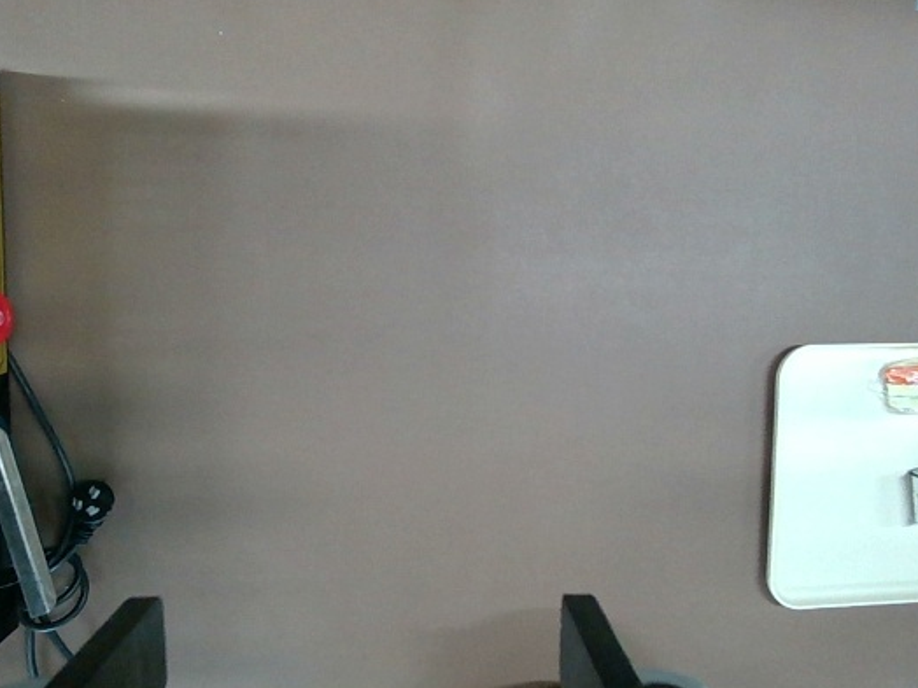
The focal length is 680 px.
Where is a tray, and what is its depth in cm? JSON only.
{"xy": [848, 547], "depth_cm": 66.2}
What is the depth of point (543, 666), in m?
0.649
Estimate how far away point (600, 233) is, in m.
0.602
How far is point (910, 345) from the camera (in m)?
0.646
